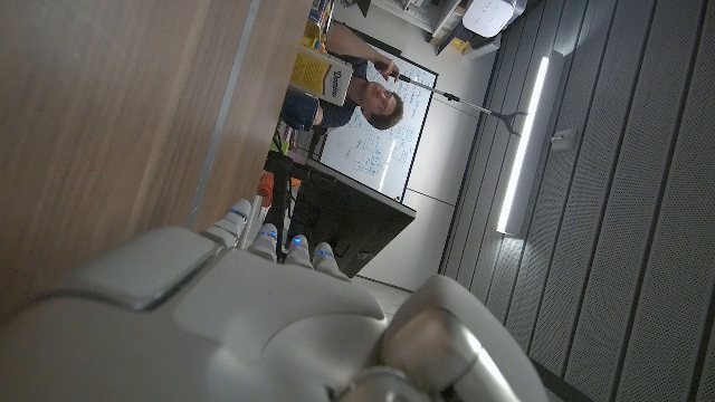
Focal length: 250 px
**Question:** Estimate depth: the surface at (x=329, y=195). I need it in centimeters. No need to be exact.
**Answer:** 79

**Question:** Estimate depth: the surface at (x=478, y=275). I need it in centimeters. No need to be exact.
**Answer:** 196

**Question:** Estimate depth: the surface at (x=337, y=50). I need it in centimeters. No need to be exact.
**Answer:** 116

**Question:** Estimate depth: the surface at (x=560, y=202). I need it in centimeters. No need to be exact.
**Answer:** 149

